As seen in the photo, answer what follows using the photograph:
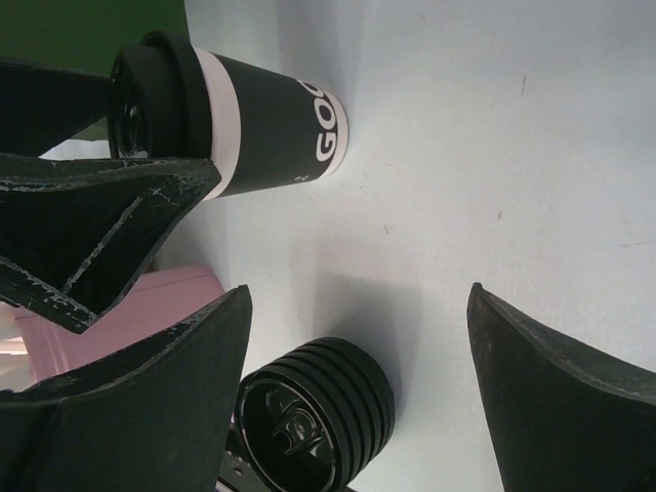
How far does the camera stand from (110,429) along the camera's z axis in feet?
0.223

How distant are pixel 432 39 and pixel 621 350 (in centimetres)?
19.0

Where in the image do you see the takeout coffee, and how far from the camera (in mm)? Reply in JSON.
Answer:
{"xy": [242, 128], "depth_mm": 216}

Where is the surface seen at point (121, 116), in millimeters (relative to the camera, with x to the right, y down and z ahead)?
(-101, -64, 225)

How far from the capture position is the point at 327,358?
0.924ft

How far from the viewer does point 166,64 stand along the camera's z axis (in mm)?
204

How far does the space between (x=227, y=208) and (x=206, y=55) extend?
19.4 centimetres

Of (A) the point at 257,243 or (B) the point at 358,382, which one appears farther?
(A) the point at 257,243

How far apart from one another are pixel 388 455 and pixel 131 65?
28.8 centimetres

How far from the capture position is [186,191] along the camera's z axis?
0.634 ft

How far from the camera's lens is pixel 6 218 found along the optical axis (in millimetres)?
150

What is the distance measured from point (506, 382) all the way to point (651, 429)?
5.5 centimetres

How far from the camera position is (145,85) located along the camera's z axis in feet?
0.645

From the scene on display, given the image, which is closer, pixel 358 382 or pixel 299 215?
pixel 358 382

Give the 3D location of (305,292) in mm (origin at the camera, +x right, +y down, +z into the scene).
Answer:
(-16, 36, 346)

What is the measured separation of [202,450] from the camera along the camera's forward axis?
0.105 m

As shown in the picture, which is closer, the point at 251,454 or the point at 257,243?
the point at 251,454

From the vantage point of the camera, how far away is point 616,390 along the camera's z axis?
64 millimetres
